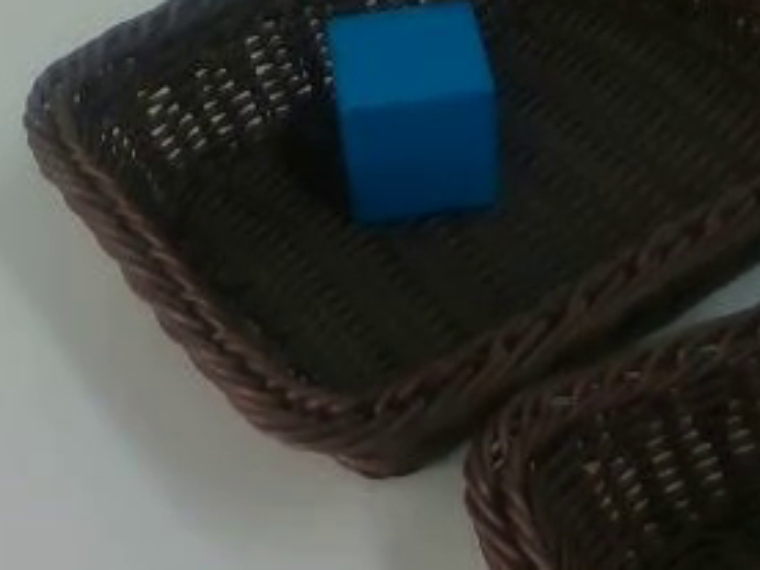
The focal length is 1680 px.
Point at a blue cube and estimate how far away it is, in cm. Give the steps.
Location: (414, 111)
Edge pixels: (404, 7), (430, 215)
Apparent span = √((430 − 404)² + (215 − 7)²) = 210 px
Actual span ≈ 6.9 cm
Distance from the camera = focal length × actual span / apparent span = 1680 × 6.9 / 210 = 55.2 cm
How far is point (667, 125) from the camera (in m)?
0.582
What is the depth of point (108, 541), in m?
0.514
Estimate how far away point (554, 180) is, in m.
0.570
